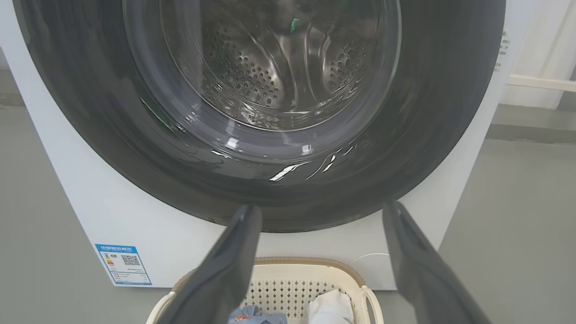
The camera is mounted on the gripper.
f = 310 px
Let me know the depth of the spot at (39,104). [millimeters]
400
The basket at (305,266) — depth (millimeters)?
506
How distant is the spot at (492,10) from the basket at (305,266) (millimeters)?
427
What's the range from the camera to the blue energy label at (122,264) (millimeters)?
553
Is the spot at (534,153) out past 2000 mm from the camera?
no
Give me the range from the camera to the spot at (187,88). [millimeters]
411
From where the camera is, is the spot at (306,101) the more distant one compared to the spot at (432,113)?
yes
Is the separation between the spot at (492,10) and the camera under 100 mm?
no
